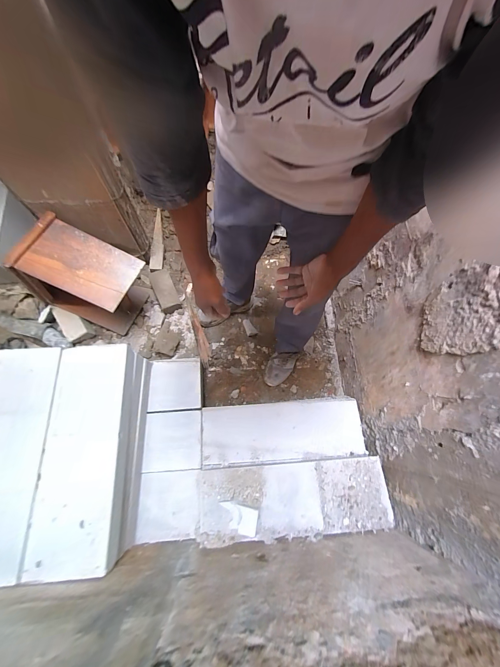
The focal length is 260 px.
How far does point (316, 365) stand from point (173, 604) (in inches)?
36.13

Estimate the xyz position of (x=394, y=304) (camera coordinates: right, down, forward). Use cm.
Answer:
(42.9, -8.6, 78.6)

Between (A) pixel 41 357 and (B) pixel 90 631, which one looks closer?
(B) pixel 90 631

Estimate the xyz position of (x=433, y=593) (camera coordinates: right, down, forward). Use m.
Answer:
(0.347, 0.492, 0.501)

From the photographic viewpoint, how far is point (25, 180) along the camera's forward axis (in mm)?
805

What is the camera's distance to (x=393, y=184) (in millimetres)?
370

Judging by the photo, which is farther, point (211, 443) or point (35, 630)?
point (211, 443)

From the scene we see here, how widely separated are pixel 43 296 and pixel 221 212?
88.7 centimetres

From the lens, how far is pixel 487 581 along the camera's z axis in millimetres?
518

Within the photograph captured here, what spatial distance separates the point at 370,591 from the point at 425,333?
0.56 m

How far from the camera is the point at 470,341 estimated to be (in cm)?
52.8

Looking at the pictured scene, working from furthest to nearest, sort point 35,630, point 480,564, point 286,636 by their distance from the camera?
point 480,564, point 35,630, point 286,636

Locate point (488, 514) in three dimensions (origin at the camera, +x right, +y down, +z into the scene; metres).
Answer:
(0.458, 0.346, 0.508)

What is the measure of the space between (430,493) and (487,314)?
465mm

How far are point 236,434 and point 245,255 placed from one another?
62.3 centimetres

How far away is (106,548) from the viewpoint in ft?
2.13

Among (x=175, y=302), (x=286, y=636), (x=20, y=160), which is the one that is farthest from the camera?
(x=175, y=302)

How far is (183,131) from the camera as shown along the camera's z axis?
343 millimetres

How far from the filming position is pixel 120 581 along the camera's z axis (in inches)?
24.07

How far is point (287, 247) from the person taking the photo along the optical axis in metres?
1.42

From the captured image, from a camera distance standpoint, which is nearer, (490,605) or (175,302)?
(490,605)

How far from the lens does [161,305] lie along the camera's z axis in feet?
3.87

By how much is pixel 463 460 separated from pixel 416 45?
685 mm
